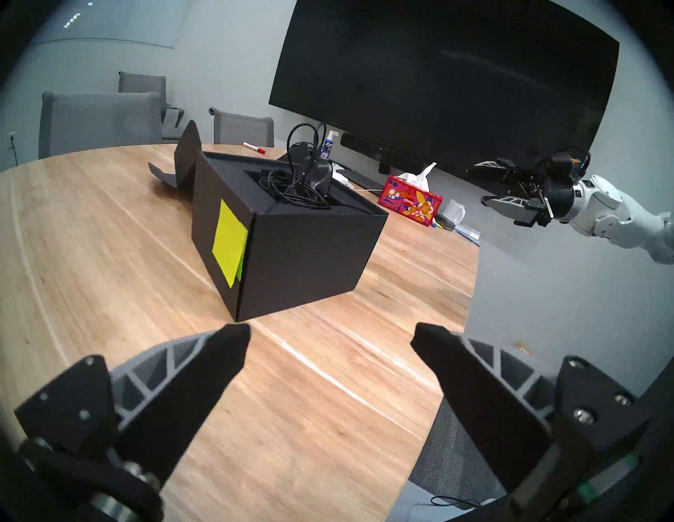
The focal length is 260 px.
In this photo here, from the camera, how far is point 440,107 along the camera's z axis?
1.09 m

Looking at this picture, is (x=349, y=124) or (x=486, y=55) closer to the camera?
(x=486, y=55)

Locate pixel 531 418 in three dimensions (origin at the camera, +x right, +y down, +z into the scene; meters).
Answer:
(0.047, 0.038, 0.051)

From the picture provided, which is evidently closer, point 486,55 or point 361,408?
point 361,408

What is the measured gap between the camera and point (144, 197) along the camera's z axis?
49.2cm

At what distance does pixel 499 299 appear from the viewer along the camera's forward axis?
1.34 metres

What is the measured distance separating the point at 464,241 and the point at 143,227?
1044mm

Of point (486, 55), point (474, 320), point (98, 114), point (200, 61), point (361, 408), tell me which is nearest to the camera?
point (361, 408)

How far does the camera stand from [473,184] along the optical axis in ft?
4.05

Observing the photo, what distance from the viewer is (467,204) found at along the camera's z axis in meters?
1.28

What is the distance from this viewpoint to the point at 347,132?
1.33 meters

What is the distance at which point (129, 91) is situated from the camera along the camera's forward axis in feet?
5.62

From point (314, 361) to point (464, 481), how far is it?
1132 millimetres

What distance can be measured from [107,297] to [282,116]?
167.6cm

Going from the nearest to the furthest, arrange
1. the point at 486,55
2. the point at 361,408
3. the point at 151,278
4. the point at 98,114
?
the point at 361,408 → the point at 151,278 → the point at 98,114 → the point at 486,55

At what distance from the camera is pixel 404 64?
109.6 cm

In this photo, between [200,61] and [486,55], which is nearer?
[486,55]

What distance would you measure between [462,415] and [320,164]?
37.0 centimetres

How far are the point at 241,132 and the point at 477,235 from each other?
1.27 meters

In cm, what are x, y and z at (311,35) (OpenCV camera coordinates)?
(-12.7, -122.9, 124.1)

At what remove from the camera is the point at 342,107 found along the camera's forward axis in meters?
1.30

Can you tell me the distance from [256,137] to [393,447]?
1.48 meters

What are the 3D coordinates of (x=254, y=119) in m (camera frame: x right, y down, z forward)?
(-0.429, -0.746, 1.299)
